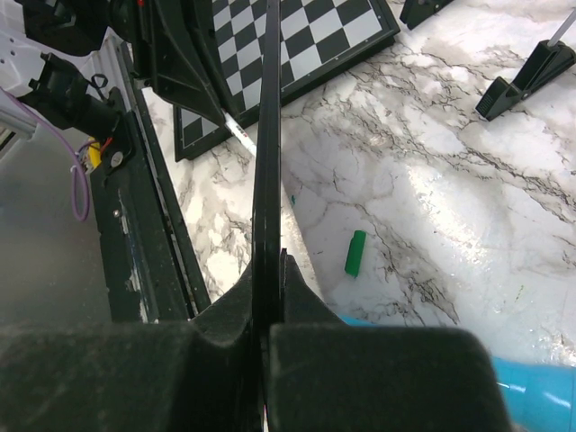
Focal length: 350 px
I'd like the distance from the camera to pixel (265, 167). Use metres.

Roughly 0.099 m.

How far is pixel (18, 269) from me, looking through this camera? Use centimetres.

Estimated at 65.6 cm.

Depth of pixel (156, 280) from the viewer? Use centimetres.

I'd estimate 45.5 cm.

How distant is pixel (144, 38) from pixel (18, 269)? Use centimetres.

57.4 cm or so.

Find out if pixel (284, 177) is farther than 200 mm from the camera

Yes

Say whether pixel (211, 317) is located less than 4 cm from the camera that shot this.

No

